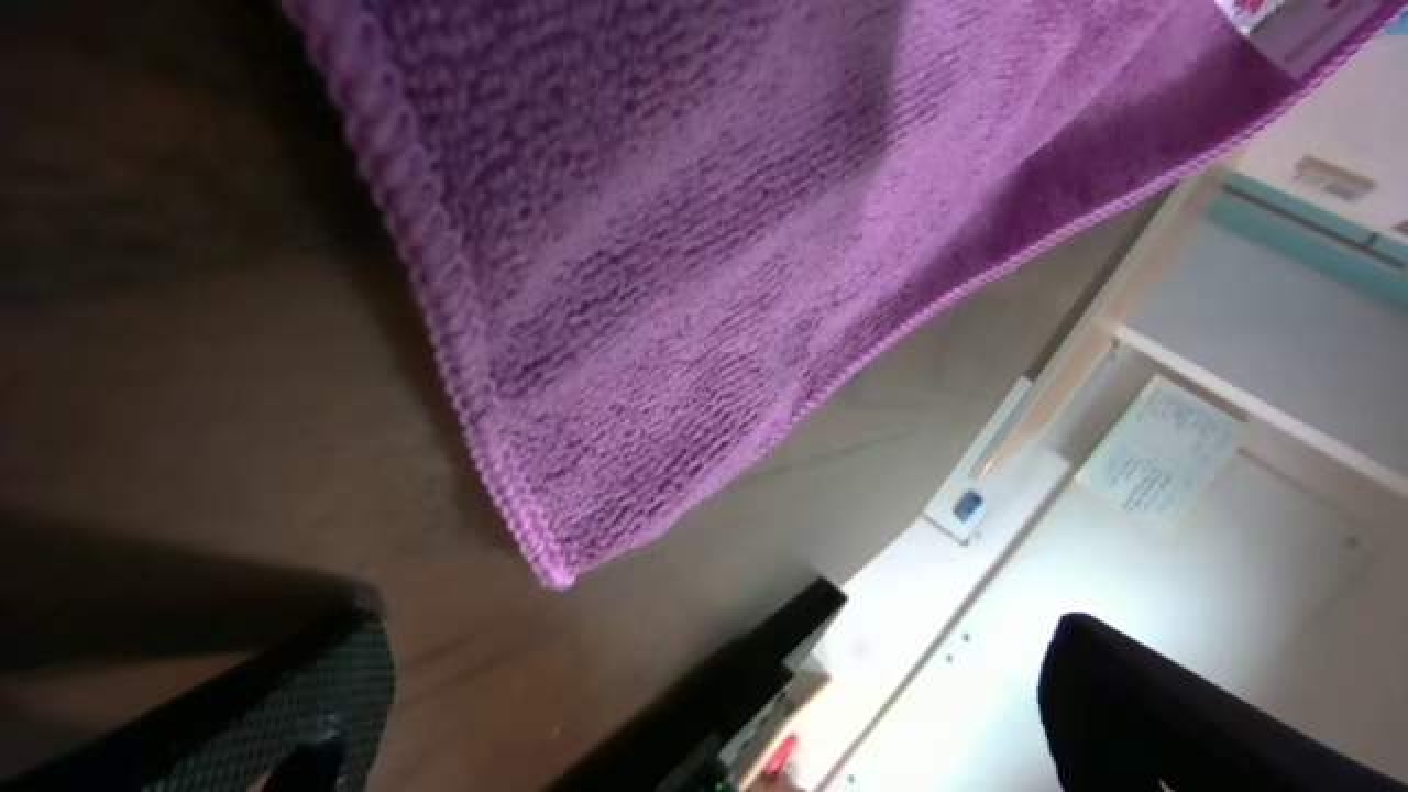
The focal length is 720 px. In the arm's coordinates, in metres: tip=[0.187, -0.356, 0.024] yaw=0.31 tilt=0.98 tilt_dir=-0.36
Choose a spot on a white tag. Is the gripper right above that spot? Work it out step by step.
White tag: at (1283, 42)
Spot straight below the gripper: (544, 508)
Offset right in the image ≈ 0.208 m
Offset up in the image ≈ -0.003 m
Image right, in the arm's axes = (cos(yaw), sin(yaw)) = (cos(0.31), sin(0.31)) = (0.952, 0.305)
Image up, in the arm's axes = (-sin(yaw), cos(yaw)) = (-0.305, 0.952)
Move = offset right × image right + offset up × image up = 0.208 × (0.952, 0.305) + (-0.003) × (-0.305, 0.952) = (0.199, 0.061) m
Goal = tip + move = (0.187, -0.356) + (0.199, 0.061) = (0.386, -0.295) m
Length of the move = √(0.199² + 0.061²) = 0.208 m
Lined up (within 0.02 m)? 0.208 ≥ 0.02, so no
